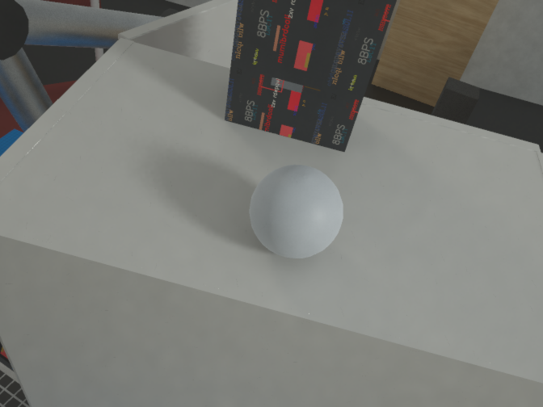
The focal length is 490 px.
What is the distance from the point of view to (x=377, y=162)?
0.391 m

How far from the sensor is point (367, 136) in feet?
1.356

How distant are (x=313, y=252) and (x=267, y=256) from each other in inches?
1.35

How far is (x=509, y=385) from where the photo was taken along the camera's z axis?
0.282m

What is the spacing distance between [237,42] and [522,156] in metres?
0.273

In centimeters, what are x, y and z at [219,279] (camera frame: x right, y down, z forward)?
(-3.0, 4.4, 28.9)

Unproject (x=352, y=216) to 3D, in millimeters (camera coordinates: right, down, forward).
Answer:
(57, 9, 343)

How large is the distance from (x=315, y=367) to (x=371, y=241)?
91 mm

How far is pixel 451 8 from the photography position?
2.622m

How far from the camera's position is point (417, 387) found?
30.5 centimetres

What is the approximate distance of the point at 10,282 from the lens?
0.321 meters

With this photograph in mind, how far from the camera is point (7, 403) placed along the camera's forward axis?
77.3 cm

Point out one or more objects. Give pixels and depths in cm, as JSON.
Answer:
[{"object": "ball", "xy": [296, 211], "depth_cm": 26.9}]

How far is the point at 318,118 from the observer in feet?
1.232
